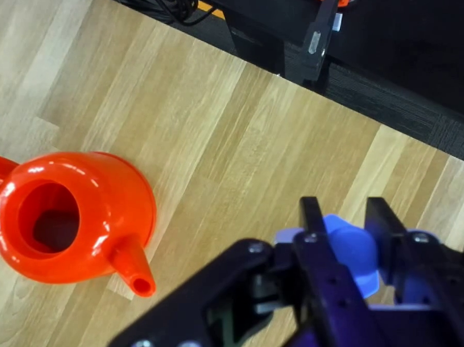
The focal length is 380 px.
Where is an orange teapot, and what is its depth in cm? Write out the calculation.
Position in the image: (106, 206)
Endpoints: (52, 284), (53, 152)
Size in pixels = sqrt((53 - 52)**2 + (284 - 152)**2) = 132 px
Physical size ~ 9.7 cm
Depth = focal length * physical size / size in pixels = 380 * 9.7 / 132 = 27.9 cm
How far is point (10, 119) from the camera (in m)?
0.370
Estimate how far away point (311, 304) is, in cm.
9.4
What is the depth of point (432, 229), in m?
0.343
